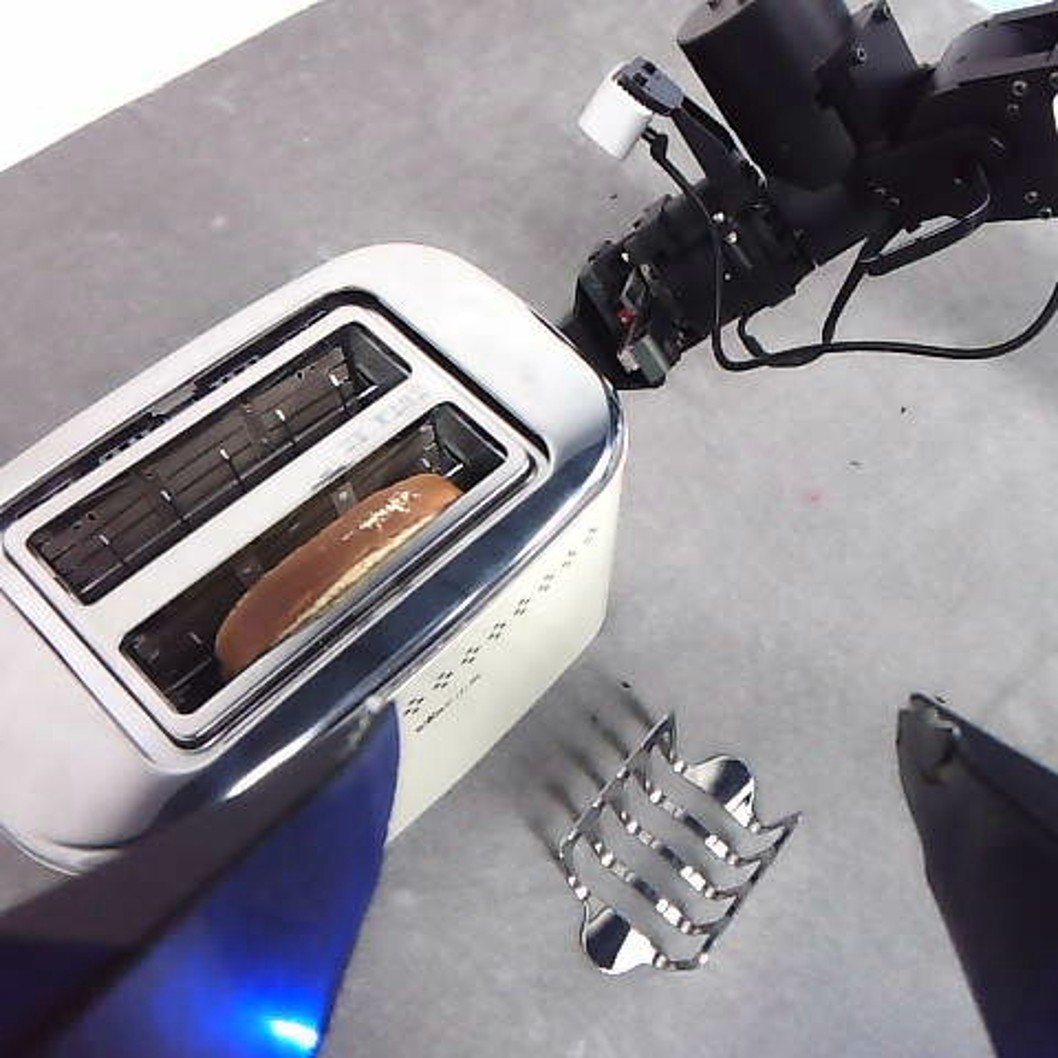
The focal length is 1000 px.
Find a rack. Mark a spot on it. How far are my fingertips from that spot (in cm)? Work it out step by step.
Where the fingertips would meet: at (650, 732), depth ≈ 13.3 cm
Rack: at (666, 849), depth ≈ 48.2 cm
Forward = object depth - fingertip depth = 48.2 - 13.3 = 34.9 cm
Right of the fingertips ≈ 0.7 cm
Down from the fingertips ≈ 12.7 cm
Total distance = √(forward² + right² + down²) = √(34.9² + 0.7² + 12.7²) = 37.1 cm
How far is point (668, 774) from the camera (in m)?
0.499
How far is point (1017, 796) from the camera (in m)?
0.101
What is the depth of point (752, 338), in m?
0.603
